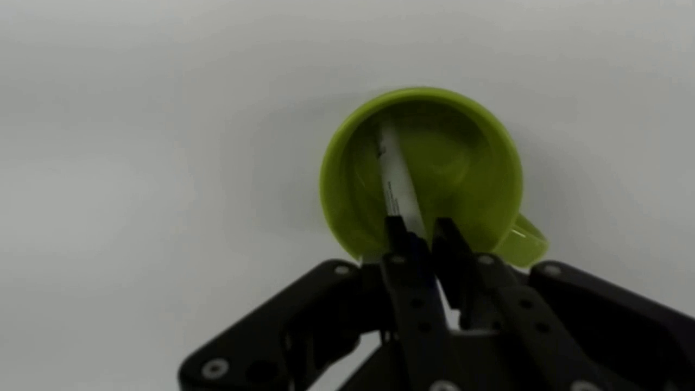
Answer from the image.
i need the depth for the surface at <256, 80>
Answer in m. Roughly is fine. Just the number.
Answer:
0.26
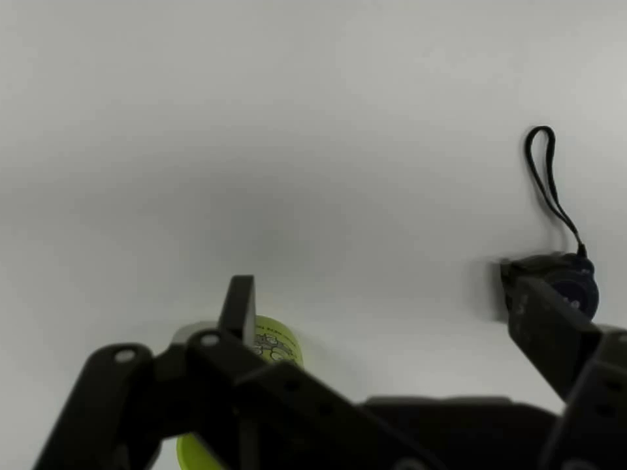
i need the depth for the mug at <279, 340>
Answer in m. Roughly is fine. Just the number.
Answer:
0.35
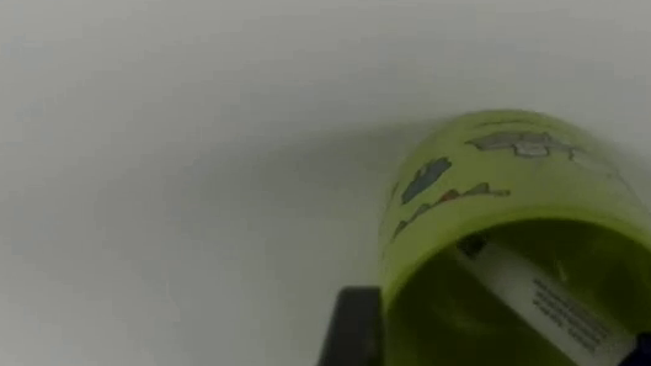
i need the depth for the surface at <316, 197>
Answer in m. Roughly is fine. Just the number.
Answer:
0.30
